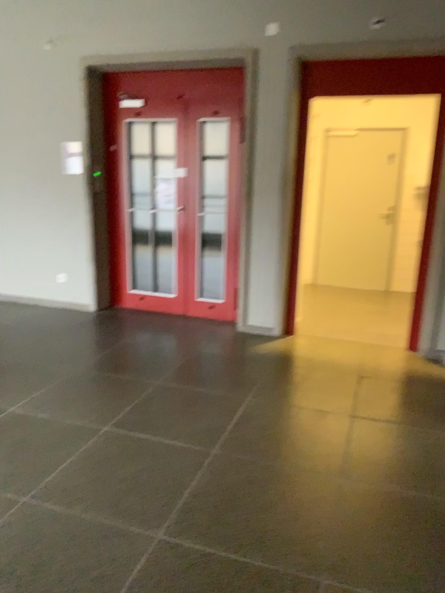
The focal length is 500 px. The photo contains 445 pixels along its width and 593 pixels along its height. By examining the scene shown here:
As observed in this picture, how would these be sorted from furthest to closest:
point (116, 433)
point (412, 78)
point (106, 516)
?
point (412, 78)
point (116, 433)
point (106, 516)

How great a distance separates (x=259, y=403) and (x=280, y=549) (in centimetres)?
131

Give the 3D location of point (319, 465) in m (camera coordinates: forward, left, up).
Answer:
(2.58, -0.51, -0.91)

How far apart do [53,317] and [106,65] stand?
2.49 m

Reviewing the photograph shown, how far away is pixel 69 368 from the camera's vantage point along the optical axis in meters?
3.74

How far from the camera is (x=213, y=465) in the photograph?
101 inches

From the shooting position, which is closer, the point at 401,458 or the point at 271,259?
the point at 401,458

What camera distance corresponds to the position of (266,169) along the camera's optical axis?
430 cm

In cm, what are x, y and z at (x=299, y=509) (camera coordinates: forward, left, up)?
(224, -35, -99)

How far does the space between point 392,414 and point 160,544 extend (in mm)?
1788

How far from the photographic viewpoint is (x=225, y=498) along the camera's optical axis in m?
2.30

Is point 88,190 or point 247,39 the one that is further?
point 88,190

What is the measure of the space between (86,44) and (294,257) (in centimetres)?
279

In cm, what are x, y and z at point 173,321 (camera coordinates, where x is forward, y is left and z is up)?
(493, 48, -32)

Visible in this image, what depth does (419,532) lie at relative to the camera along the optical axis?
2.12m

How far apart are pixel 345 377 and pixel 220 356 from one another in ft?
3.32

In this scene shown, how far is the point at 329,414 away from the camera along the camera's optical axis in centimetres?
313

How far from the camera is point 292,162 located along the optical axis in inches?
169

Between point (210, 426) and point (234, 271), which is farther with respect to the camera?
point (234, 271)

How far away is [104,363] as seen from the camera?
3.85 metres

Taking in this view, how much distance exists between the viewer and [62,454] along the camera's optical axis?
2.63 m

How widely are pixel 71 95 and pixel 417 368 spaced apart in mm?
4033

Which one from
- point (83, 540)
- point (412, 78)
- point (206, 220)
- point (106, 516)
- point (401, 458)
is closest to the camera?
point (83, 540)
